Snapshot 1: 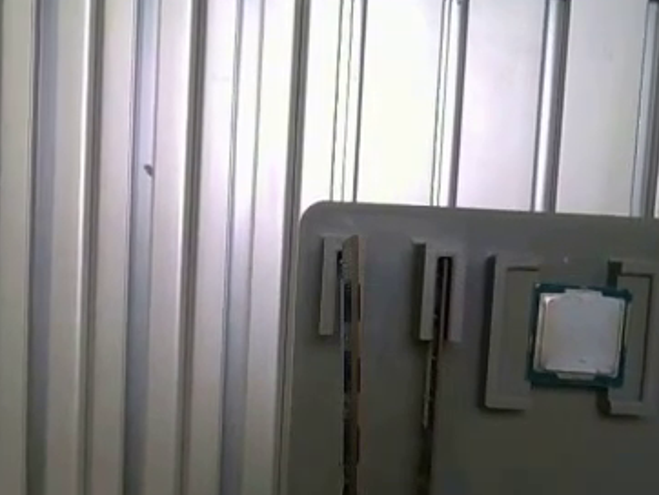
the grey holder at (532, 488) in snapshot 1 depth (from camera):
27.8 cm.
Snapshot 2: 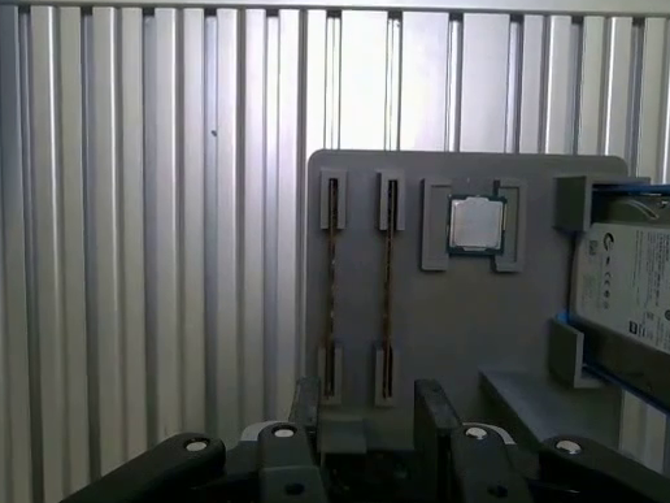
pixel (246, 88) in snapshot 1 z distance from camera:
28.6 cm.
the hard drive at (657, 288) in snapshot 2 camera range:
24.8 cm.
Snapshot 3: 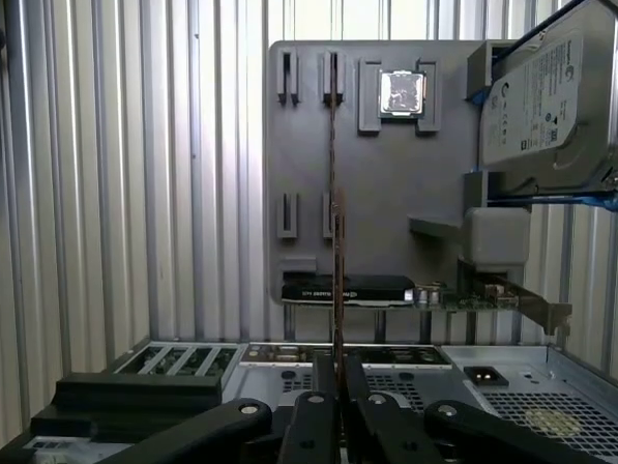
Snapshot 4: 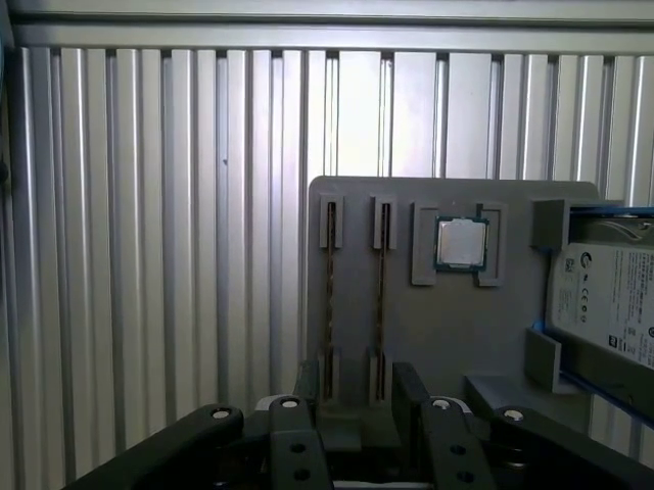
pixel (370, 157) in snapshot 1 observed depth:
28.6 cm.
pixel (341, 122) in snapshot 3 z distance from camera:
33.2 cm.
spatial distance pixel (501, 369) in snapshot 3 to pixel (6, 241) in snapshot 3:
42.7 cm.
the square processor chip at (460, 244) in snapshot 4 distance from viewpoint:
27.5 cm.
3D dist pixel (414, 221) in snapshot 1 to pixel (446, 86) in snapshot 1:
5.5 cm.
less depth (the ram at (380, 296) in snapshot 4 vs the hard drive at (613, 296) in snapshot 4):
The hard drive.
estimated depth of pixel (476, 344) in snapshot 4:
29.3 cm.
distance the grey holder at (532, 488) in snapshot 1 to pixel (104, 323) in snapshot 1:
18.1 cm.
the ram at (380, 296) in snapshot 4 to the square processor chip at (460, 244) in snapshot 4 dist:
6.6 cm.
